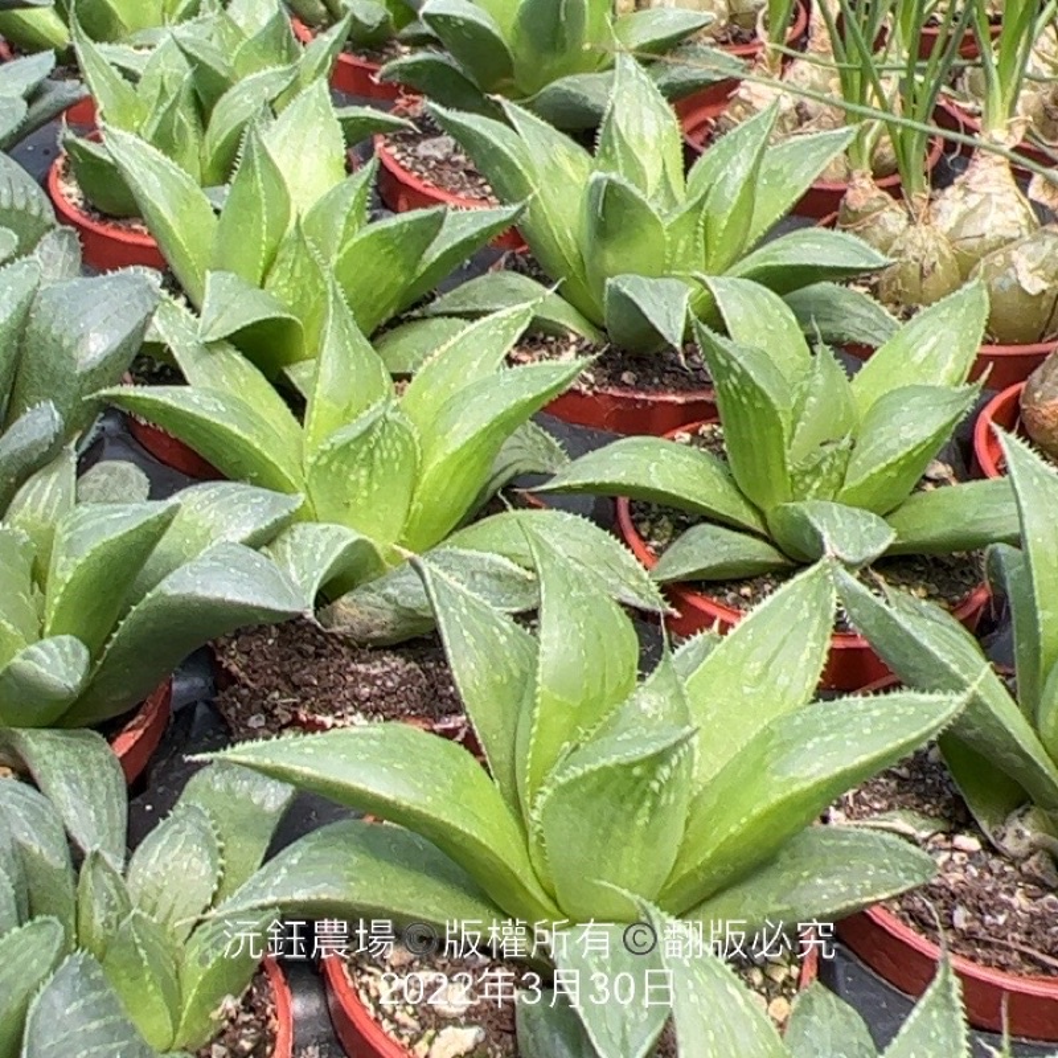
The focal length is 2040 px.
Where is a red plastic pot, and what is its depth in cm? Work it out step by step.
Pixel: (722, 616)
Endpoints: (622, 537), (971, 630)
Size in pixels = sqrt((971 - 622)**2 + (630 - 537)**2) = 361 px
True size ~ 8.8 cm
Distance from the camera = focal length * true size / size in pixels = 2040 * 8.8 / 361 = 49.7 cm
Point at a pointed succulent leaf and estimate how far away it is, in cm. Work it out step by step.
Pixel: (414, 798)
Endpoints: (245, 745), (554, 909)
Size in pixels = sqrt((554 - 245)**2 + (909 - 745)**2) = 350 px
True size ~ 6.5 cm
Distance from the camera = focal length * true size / size in pixels = 2040 * 6.5 / 350 = 37.9 cm
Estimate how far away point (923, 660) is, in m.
0.406
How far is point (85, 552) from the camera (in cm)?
42.1
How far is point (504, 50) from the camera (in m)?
0.640
